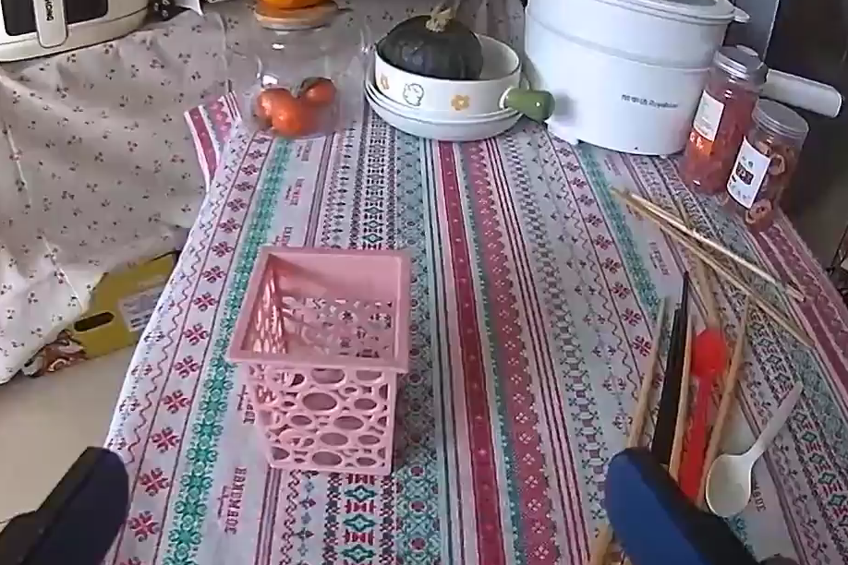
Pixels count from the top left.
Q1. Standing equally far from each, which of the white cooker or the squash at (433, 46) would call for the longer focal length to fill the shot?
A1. The squash

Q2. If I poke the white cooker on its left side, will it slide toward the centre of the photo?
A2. No

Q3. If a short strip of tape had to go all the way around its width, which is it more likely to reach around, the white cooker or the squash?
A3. The squash

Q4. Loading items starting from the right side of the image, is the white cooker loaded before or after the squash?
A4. Before

